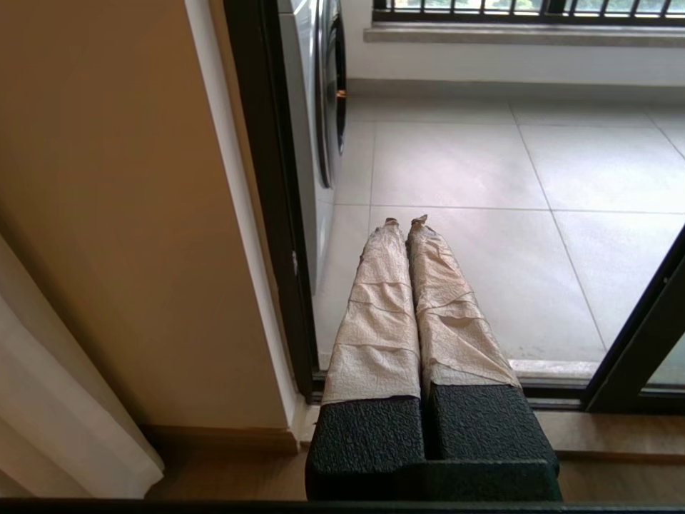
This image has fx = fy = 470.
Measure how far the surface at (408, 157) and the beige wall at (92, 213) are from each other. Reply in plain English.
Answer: distance from the surface at (408, 157) to the beige wall at (92, 213) is roughly 152.2 centimetres
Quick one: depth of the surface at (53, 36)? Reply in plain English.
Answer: The depth at the surface at (53, 36) is 49.5 centimetres.
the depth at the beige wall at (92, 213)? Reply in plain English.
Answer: Along the camera's viewing axis, the beige wall at (92, 213) is 67.5 centimetres out.
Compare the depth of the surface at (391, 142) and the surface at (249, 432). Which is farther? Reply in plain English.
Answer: Measured from the camera, the farther of the surface at (391, 142) and the surface at (249, 432) is the surface at (391, 142).
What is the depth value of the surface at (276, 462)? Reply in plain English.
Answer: From the look of it, the surface at (276, 462) is 109.8 centimetres from the camera.
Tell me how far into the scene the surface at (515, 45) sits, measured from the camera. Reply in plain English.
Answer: The z-distance from the camera to the surface at (515, 45) is 221.9 centimetres.
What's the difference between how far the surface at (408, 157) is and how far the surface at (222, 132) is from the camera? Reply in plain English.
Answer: The front-to-back separation from the surface at (222, 132) back to the surface at (408, 157) is 144.5 centimetres.
